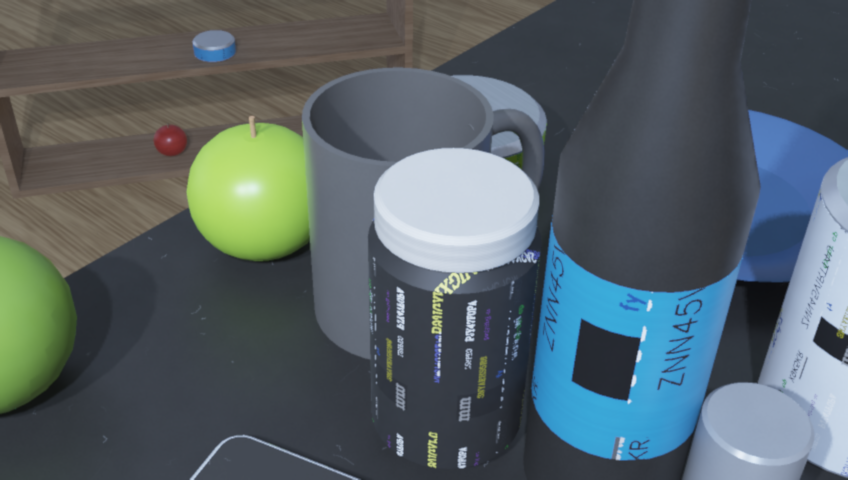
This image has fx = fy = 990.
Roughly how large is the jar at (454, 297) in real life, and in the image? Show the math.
Actual size ≈ 12.1 cm
Edge pixels: (454, 148), (454, 468)
Size in the image = 468 − 148 = 320 px
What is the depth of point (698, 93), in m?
0.264
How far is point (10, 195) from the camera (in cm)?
208.6
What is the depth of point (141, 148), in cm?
220.8
